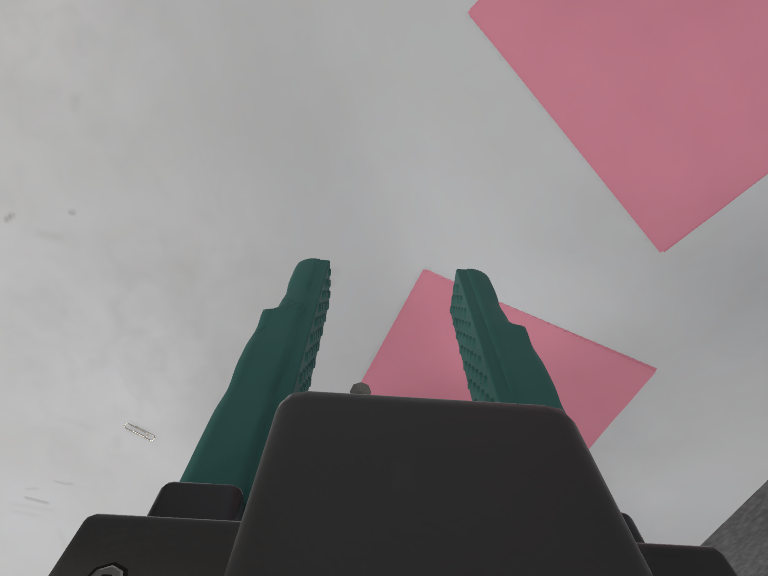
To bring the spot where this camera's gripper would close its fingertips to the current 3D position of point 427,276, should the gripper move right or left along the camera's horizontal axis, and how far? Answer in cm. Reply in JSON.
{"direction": "right", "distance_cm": 2.9}

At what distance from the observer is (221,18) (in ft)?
0.91

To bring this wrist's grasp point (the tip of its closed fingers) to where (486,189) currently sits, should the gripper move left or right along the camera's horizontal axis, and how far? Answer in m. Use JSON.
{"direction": "right", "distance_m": 0.066}

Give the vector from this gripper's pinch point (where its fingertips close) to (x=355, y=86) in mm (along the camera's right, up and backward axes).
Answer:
(-20, 122, -125)

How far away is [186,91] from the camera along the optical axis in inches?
11.58

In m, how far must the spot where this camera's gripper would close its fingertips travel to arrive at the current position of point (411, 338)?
0.21

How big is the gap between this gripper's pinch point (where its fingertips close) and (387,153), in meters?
0.17

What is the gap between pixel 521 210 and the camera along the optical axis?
1.076 ft

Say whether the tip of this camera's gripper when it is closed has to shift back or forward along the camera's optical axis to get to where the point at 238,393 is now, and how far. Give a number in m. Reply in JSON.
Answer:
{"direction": "back", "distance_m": 0.071}

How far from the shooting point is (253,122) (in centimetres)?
30.2

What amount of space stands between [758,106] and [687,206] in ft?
0.23

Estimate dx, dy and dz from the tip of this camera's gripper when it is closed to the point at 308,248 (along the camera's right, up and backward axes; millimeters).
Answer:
(-56, 27, -171)

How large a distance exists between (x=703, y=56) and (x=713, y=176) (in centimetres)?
7.7

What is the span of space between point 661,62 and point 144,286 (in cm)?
37.3

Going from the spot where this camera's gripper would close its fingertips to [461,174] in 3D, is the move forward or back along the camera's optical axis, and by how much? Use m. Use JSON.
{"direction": "forward", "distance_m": 0.148}

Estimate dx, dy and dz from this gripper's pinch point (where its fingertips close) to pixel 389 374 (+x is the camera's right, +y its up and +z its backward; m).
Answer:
(0.002, -0.070, -0.217)

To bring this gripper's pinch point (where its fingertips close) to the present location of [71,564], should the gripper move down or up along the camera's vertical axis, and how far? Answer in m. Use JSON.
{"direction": "down", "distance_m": 0.032}

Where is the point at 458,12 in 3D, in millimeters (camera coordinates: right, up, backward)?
(43, 159, -276)

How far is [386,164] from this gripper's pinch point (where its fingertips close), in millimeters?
166

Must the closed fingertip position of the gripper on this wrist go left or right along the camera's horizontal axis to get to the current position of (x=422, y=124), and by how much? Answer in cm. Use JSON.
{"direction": "right", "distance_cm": 2.2}
